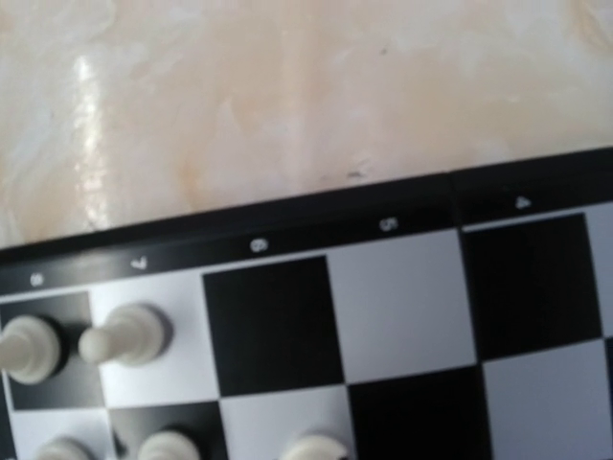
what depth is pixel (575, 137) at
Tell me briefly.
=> 127 mm, roughly.
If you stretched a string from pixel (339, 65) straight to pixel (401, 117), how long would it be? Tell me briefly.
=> Looks like 23 mm.
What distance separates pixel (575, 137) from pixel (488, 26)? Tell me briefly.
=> ~41 mm
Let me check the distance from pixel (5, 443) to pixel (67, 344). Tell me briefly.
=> Best guess: 39 mm.
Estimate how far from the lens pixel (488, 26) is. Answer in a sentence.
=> The depth is 132 mm.
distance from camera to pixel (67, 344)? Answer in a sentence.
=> The camera is 122 mm from pixel (67, 344).
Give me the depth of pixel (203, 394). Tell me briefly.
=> About 117 mm.
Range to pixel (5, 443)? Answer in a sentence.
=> It's roughly 122 mm from the lens.
